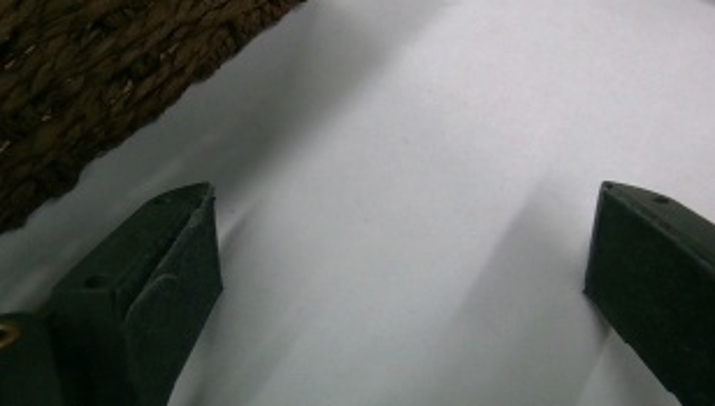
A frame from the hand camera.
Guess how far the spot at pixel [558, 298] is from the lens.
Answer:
4.0 inches
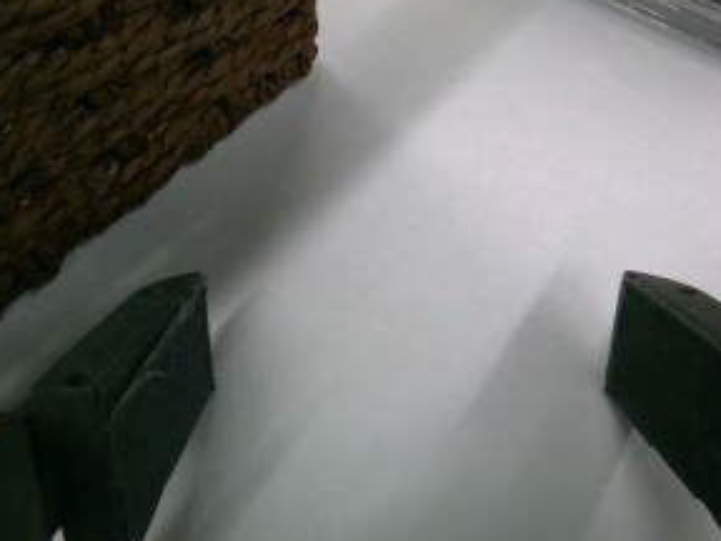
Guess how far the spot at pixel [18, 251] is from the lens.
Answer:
3.9 inches
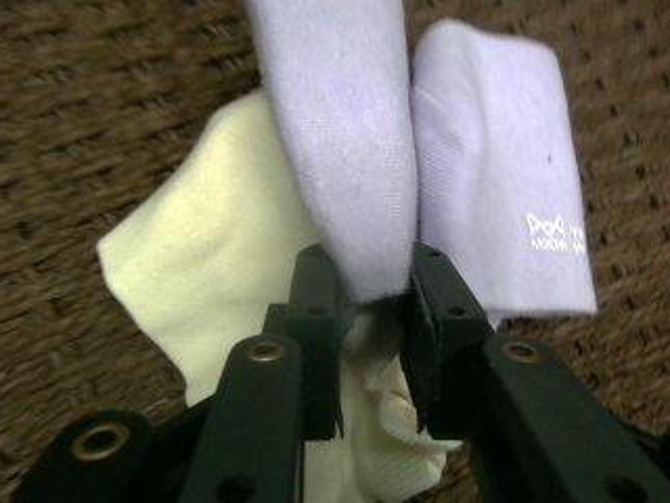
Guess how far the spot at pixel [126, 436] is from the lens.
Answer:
2.2 inches
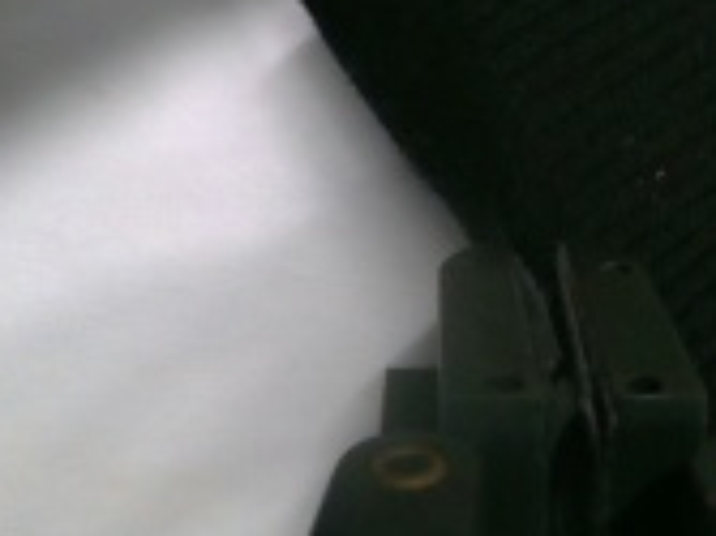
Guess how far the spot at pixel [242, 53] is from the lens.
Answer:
4.8 inches
